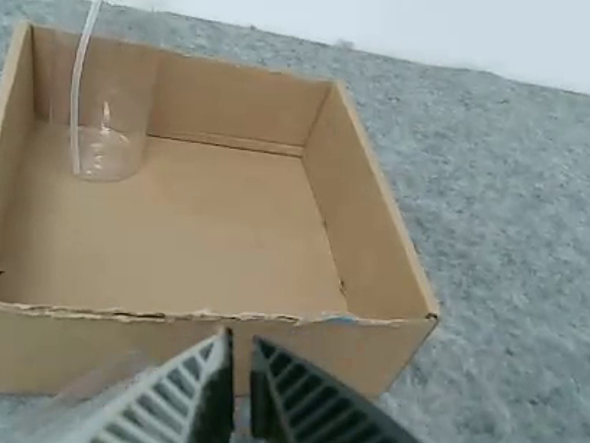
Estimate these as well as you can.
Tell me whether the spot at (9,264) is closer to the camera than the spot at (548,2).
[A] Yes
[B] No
A
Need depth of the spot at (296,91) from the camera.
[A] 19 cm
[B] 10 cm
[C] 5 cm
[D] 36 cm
D
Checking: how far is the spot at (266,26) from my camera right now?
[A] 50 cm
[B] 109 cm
A
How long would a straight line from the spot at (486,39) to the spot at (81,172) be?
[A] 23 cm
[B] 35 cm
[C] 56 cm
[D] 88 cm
B
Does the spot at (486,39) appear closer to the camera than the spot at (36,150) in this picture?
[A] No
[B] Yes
A
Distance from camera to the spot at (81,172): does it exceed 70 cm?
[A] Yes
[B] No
B
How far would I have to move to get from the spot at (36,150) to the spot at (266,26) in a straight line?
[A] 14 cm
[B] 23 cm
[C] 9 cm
B
